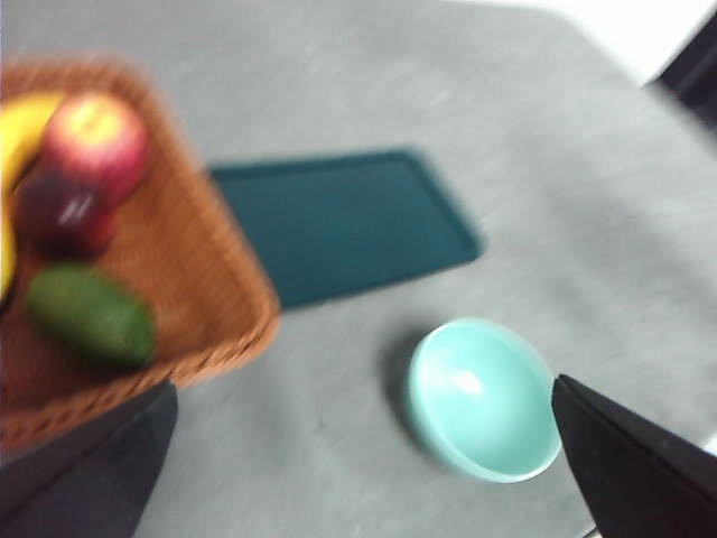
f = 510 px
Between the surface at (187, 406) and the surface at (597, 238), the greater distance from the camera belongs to the surface at (597, 238).
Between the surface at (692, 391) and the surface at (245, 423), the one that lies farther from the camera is the surface at (692, 391).
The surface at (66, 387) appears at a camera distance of 12.7 inches.
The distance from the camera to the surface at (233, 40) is 23.7 inches.
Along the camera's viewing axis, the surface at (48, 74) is 15.5 inches out.
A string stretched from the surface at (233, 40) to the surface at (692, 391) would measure 25.1 inches.
